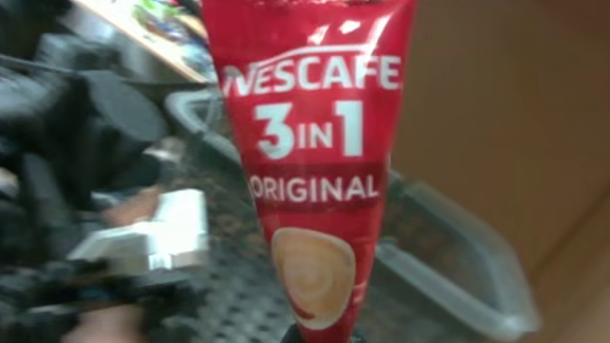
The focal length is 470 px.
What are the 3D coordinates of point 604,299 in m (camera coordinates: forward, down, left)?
(0.798, 0.228, -0.536)

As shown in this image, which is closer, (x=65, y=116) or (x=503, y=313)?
(x=65, y=116)

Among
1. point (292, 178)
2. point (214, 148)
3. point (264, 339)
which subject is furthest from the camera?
point (264, 339)

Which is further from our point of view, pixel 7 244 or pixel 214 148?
pixel 214 148

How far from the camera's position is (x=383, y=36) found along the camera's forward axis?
0.069 meters

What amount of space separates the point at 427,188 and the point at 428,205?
0.025 meters

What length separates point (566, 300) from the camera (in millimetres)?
863

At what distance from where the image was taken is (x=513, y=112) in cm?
80.9

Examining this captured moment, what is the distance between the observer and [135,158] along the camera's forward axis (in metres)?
0.345

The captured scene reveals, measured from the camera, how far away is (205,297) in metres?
0.513

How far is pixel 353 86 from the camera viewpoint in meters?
0.068

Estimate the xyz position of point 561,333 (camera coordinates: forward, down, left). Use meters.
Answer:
(0.849, 0.306, -0.485)

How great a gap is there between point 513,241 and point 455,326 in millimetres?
510

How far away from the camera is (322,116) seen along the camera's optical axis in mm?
68

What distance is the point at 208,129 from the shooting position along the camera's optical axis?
0.448m

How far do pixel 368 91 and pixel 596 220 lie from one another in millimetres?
918

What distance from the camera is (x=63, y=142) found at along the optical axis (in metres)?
0.339

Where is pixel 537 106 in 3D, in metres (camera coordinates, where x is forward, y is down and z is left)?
(0.796, -0.114, -0.408)

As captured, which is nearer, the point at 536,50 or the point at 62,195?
the point at 62,195

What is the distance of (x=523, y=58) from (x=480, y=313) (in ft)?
1.761

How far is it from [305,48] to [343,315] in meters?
0.042

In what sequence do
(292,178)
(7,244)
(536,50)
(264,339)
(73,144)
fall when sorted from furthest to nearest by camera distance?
(536,50) > (264,339) > (7,244) > (73,144) > (292,178)

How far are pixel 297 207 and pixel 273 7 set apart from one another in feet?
0.101
